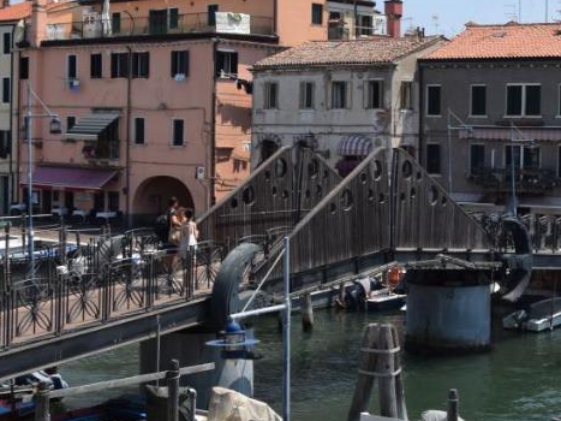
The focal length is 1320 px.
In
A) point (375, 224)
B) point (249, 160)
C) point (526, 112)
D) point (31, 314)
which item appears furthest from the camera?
point (249, 160)

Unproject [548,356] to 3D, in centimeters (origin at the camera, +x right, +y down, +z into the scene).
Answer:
(794, 435, 3883)

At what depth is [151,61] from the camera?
63.1 m

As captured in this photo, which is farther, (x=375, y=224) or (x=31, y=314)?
(x=375, y=224)

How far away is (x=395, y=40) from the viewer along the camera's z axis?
57.4 meters

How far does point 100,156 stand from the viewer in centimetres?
6550

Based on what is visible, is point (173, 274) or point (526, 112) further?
point (526, 112)

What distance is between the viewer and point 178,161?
205 feet

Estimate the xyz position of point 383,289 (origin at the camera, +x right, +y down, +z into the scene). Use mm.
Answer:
(3863, 2942, 49461)

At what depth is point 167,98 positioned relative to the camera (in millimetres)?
62493

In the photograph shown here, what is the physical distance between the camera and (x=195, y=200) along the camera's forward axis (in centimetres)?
6207

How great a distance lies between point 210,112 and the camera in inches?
2381

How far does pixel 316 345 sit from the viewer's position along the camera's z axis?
41220mm

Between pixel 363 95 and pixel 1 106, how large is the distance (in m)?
23.8

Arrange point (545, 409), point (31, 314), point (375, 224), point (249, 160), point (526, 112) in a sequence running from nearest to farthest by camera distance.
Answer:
point (31, 314), point (545, 409), point (375, 224), point (526, 112), point (249, 160)

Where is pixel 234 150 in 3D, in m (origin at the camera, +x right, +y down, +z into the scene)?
(-2.06, -2.75, 61.36)

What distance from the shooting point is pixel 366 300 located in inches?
1889

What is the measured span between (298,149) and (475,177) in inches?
590

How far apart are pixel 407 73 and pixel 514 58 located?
16.6 feet

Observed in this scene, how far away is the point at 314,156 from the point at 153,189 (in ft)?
86.9

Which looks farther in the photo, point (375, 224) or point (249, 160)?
point (249, 160)

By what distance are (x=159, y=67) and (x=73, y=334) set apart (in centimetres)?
3760

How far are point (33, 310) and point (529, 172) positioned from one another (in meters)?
28.9
